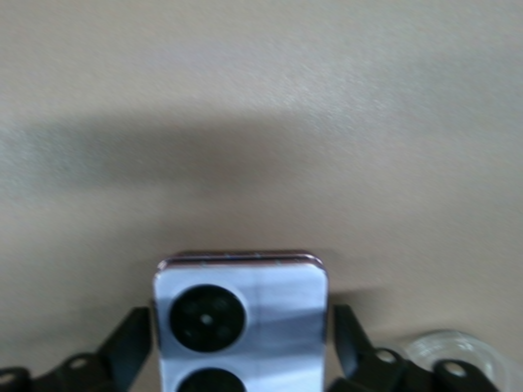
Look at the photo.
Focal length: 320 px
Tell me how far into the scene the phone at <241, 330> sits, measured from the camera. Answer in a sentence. The depth is 5.4 inches.
